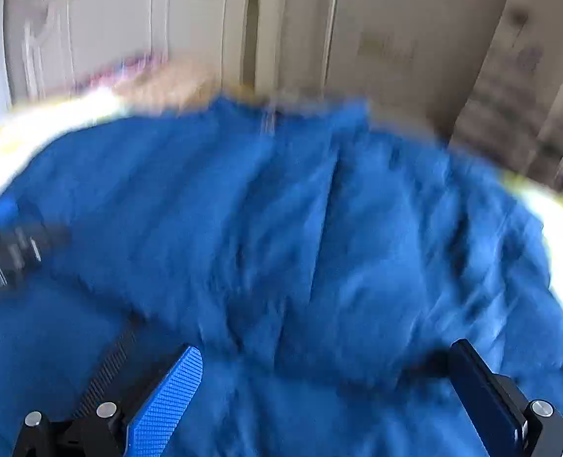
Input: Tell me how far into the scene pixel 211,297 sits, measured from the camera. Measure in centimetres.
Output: 12.7
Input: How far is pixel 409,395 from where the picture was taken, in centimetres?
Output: 10.3
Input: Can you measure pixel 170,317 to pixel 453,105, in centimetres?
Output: 110.3
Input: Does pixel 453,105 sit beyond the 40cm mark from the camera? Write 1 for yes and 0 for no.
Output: 1
